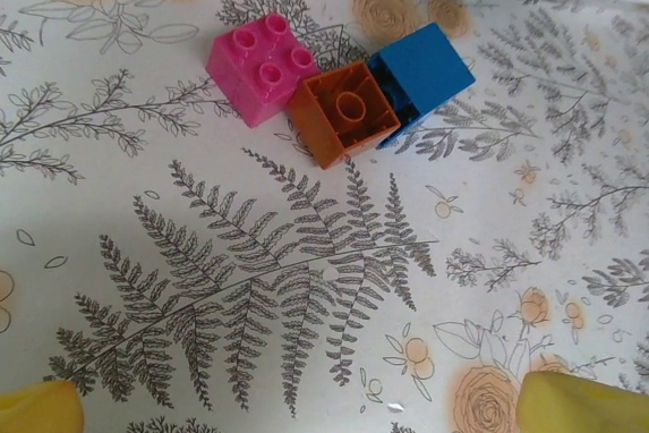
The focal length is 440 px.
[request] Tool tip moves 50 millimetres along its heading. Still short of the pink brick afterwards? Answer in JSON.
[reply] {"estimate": true}
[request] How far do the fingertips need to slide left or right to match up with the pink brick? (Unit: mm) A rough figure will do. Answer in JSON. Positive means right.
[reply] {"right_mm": -15}
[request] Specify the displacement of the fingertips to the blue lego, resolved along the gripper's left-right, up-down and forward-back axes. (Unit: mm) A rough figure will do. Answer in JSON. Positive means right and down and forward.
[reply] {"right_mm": 50, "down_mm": -54, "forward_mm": 120}
